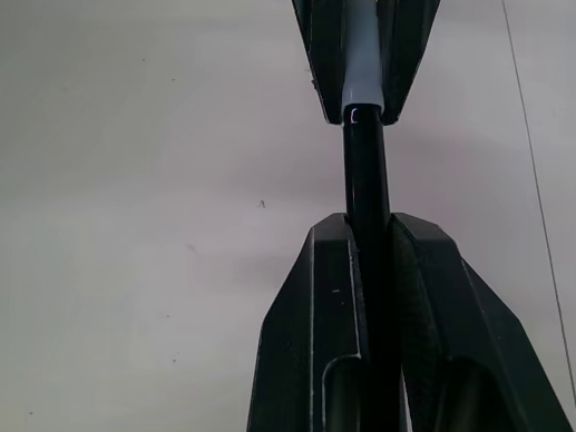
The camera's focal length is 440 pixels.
Between the spot at (167, 354) and the spot at (518, 203), the one more in the foreground is the spot at (167, 354).
In this image, the depth of the spot at (547, 293) is roughly 227 mm.
The 3D distance between the spot at (342, 3) and the spot at (518, 203) comes to 200 mm.
